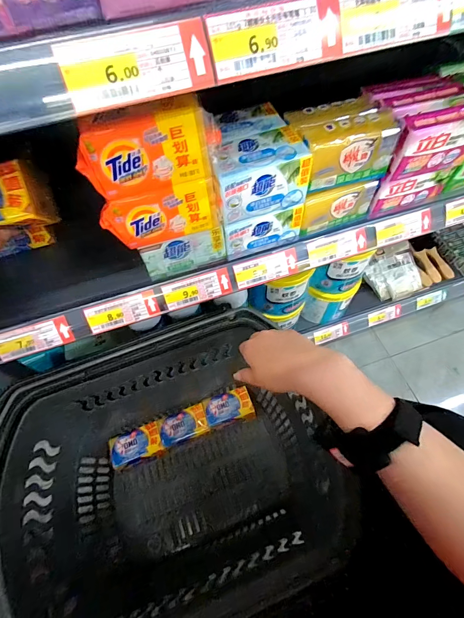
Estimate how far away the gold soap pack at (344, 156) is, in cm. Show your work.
Endpoints: (307, 147), (400, 128)
Real size ≈ 11.4 cm
Size in the image = sqrt((400 - 307)^2 + (147 - 128)^2) = 95 px
Focal length ≈ 310 px
Depth = focal length * real size / size in the image = 310 * 11.4 / 95 = 37.2 cm
